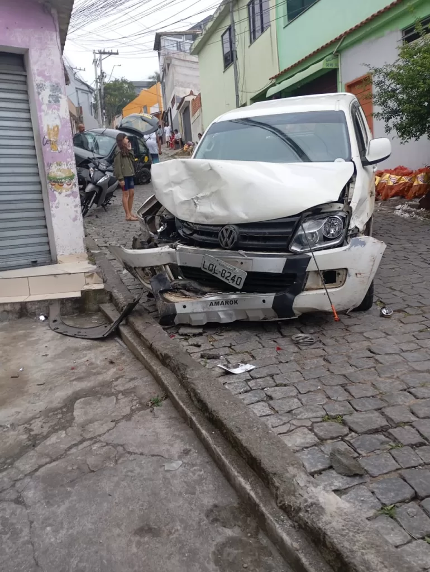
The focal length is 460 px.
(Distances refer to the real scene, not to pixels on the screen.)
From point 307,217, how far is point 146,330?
1835 millimetres

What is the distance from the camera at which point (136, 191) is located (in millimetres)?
14383

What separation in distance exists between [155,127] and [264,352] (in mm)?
14224

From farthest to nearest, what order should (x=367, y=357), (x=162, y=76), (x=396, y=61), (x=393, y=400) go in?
(x=162, y=76) → (x=396, y=61) → (x=367, y=357) → (x=393, y=400)

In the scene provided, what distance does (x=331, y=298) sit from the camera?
152 inches

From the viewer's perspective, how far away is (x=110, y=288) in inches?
230

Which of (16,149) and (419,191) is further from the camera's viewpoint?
(419,191)

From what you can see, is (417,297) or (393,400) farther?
(417,297)

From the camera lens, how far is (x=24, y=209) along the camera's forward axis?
6730 mm

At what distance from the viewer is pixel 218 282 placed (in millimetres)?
4094

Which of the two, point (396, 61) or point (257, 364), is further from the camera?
point (396, 61)

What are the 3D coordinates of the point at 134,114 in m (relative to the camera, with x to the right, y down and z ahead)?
(-2.95, -6.31, 17.11)

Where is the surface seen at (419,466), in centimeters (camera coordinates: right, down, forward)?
(102, 90, 232)

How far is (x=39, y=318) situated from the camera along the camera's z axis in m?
5.62

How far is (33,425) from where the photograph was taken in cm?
328

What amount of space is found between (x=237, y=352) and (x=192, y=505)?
1641mm

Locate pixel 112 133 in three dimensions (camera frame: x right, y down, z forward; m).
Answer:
(-3.13, -4.65, 14.20)

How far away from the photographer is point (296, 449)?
2.53m

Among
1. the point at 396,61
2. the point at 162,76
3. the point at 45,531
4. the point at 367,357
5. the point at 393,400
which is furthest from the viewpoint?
the point at 162,76

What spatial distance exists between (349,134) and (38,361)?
384 centimetres

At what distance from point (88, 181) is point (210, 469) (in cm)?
898

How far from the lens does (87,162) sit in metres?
11.2

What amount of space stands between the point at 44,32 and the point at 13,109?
43.5 inches
